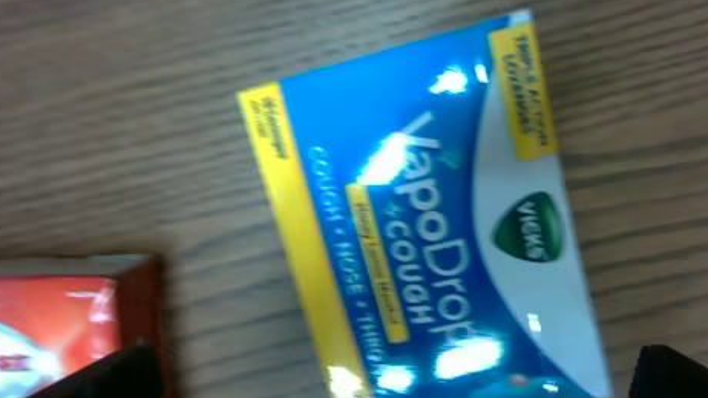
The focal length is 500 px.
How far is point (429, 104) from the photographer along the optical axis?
0.13m

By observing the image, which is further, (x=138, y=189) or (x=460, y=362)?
(x=138, y=189)

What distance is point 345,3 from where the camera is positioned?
0.15 meters

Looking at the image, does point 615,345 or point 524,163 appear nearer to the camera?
point 524,163

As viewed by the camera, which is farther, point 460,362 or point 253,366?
point 253,366

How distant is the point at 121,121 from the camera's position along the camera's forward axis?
17.3 centimetres

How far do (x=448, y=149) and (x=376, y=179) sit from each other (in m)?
0.02

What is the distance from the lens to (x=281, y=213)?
0.14 m

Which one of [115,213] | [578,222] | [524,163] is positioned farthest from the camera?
[115,213]

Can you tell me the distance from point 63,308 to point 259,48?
0.10 metres

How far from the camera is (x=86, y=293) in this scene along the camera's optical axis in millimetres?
155

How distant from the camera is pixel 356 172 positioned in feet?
0.44

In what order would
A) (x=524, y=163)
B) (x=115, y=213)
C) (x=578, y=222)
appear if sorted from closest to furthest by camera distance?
1. (x=524, y=163)
2. (x=578, y=222)
3. (x=115, y=213)

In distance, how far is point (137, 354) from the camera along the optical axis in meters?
0.09

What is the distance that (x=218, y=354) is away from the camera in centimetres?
18.6

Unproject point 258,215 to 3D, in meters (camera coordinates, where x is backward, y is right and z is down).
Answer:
(-0.173, -0.032, 0.005)

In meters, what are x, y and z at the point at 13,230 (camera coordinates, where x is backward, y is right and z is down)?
(-0.188, -0.123, 0.011)

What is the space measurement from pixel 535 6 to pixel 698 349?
0.416 ft

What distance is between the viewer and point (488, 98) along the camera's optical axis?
0.12m

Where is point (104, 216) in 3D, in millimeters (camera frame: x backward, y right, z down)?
(-181, -87, 6)

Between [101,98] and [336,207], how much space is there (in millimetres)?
94

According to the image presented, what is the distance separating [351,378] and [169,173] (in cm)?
9.2

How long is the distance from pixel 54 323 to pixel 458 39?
0.15m
